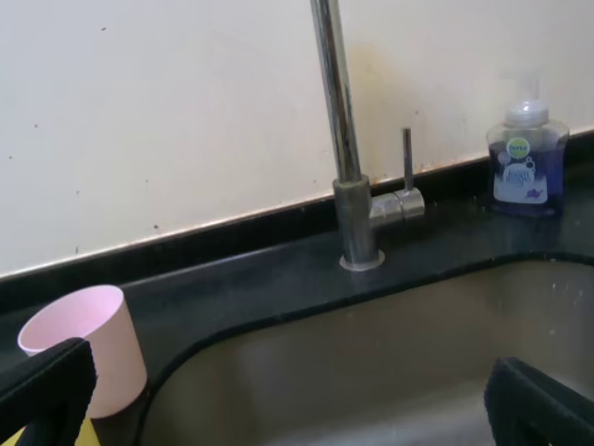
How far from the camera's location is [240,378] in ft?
1.286

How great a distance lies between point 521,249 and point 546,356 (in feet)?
0.369

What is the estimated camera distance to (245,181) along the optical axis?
49.5cm

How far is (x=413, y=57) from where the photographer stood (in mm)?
476

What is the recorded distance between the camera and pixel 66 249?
487 mm

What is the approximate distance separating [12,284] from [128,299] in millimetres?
141

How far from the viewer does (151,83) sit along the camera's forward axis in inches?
17.28

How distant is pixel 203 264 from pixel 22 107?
26.2cm

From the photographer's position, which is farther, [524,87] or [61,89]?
[524,87]

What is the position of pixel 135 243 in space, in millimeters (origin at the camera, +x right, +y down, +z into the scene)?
(-198, 25, 494)

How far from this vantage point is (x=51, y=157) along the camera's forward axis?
0.448m

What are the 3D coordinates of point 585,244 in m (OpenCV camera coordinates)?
(0.284, 0.021, 0.400)

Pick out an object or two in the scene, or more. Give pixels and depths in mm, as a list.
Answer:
- steel sink [416, 359]: 429 mm
- soap bottle [527, 156]: 451 mm
- pink cup [116, 359]: 302 mm
- tap [344, 148]: 405 mm

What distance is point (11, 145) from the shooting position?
43.7cm

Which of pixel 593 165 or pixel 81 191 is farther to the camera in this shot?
pixel 593 165

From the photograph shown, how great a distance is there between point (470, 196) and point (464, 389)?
243 millimetres

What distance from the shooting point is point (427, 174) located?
52.1 cm

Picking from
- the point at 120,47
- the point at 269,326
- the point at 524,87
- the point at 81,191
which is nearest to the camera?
the point at 269,326
